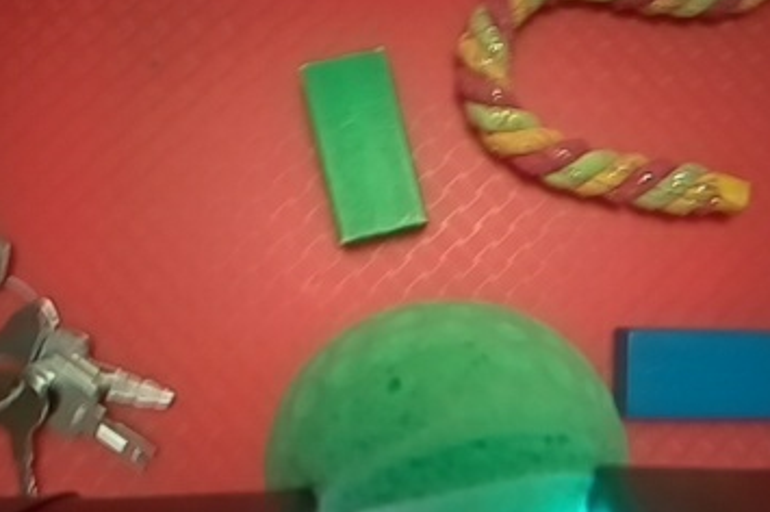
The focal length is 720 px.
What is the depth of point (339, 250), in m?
0.25
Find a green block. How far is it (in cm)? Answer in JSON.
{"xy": [350, 94], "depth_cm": 24.6}
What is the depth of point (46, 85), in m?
0.25
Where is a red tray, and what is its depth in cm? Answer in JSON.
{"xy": [100, 7], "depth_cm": 25.3}
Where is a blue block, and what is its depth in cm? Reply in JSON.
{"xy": [673, 376], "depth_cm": 24.2}
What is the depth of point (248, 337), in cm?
24.9
